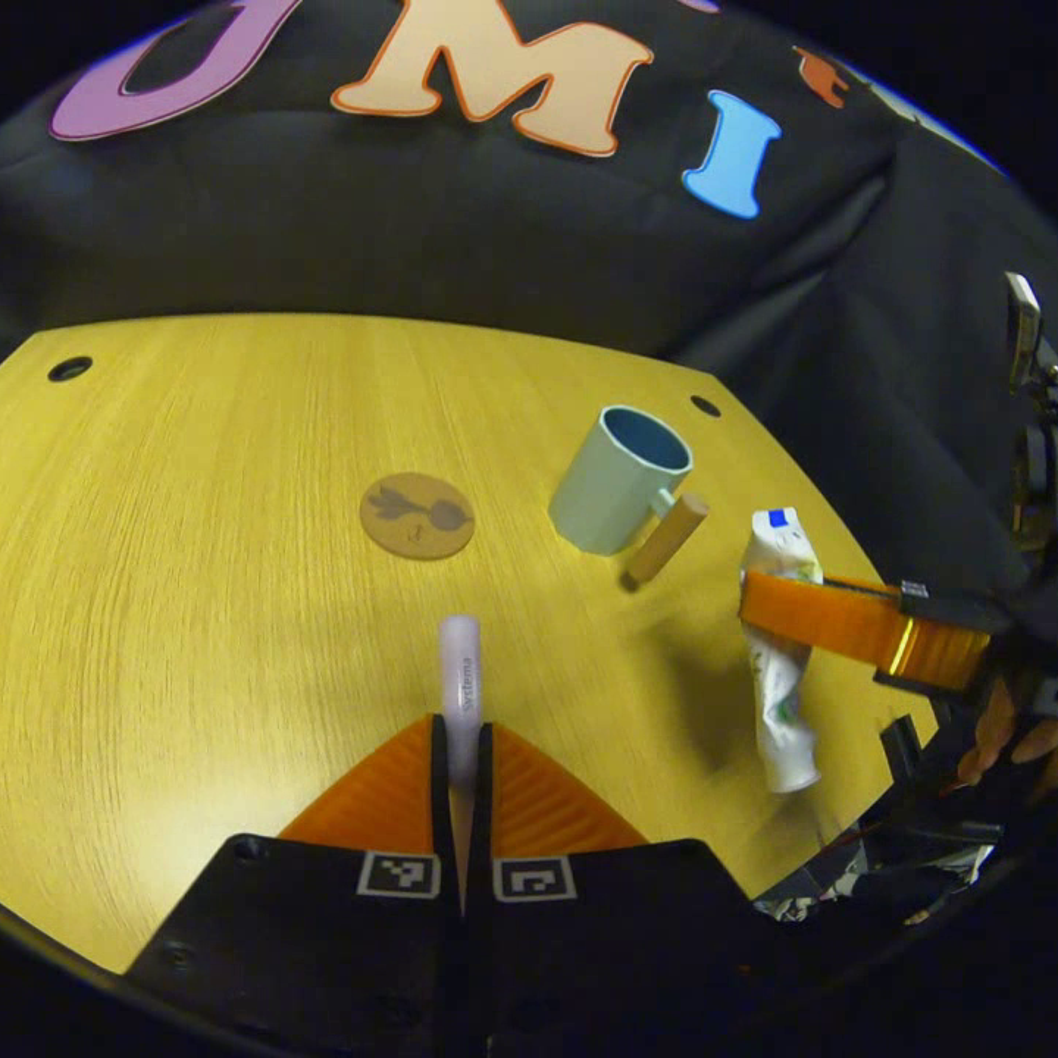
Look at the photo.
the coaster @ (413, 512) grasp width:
74mm.
